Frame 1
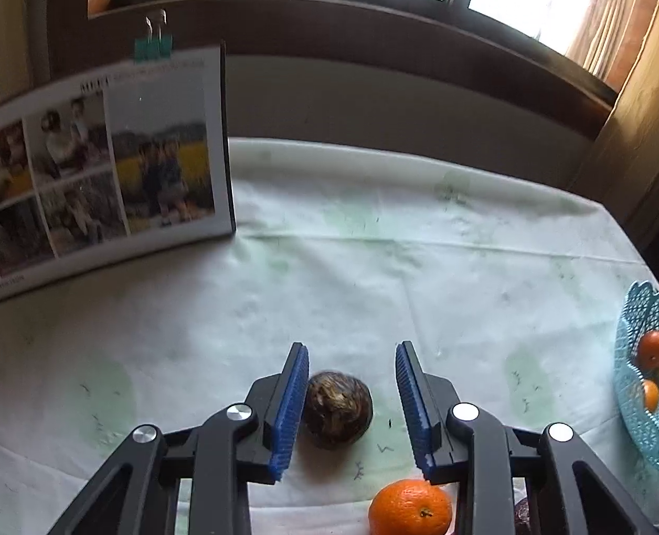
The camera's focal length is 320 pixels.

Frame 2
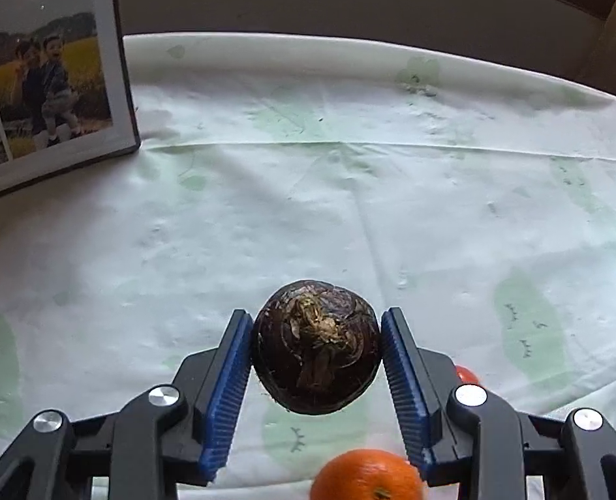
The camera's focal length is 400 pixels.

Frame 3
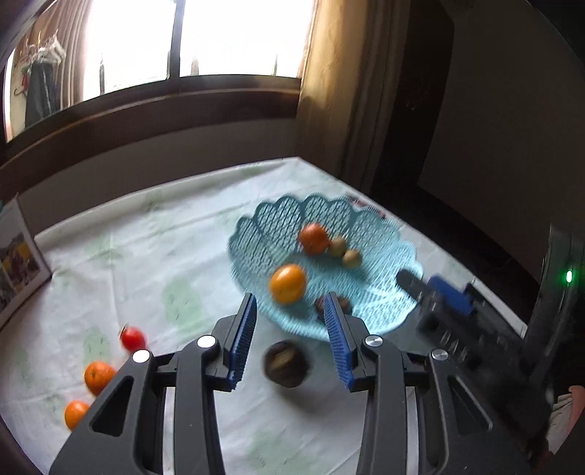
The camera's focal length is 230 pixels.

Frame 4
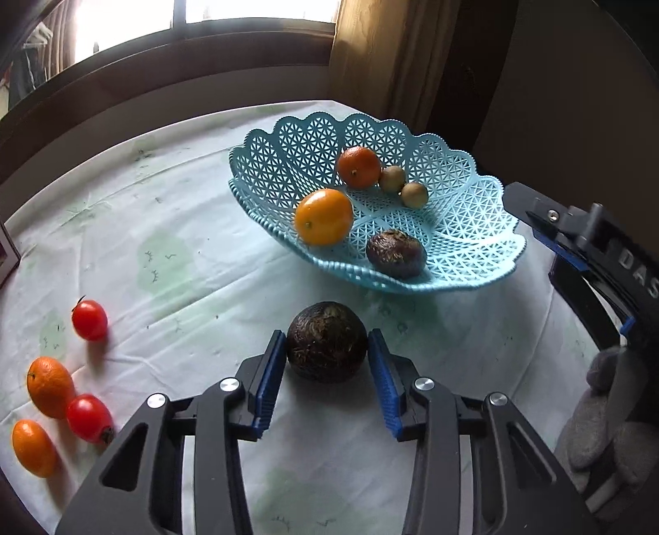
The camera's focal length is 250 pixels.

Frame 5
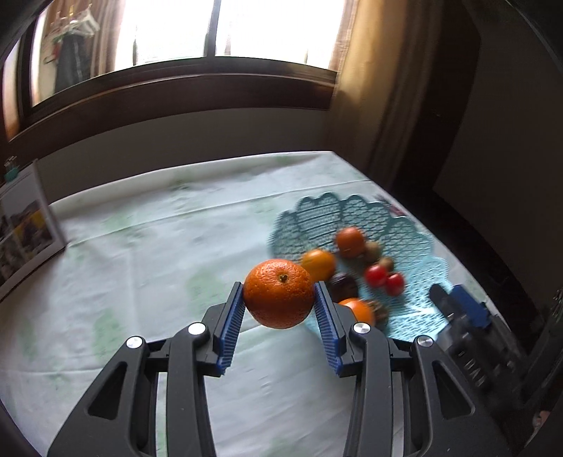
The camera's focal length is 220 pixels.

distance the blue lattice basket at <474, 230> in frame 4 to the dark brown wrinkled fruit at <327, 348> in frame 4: 15.6 cm.
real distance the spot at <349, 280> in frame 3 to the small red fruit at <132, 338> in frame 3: 25.4 cm.
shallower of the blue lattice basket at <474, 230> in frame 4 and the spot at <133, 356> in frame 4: The spot at <133, 356> in frame 4.
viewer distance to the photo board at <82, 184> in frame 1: 16.8 cm.
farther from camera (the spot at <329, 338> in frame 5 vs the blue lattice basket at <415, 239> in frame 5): The blue lattice basket at <415, 239> in frame 5.
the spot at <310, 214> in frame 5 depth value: 26.7 cm.
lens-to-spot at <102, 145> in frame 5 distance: 43.1 cm.
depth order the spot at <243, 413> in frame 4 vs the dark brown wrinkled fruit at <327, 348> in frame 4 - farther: The dark brown wrinkled fruit at <327, 348> in frame 4.
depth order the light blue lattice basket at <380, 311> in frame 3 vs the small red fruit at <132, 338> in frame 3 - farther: The light blue lattice basket.
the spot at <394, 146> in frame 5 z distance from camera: 81.3 cm.
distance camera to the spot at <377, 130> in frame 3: 88.7 cm.
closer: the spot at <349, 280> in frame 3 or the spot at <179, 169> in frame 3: The spot at <349, 280> in frame 3.
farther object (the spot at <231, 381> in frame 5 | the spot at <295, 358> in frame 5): The spot at <295, 358> in frame 5.
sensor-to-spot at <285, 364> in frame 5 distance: 17.2 cm.
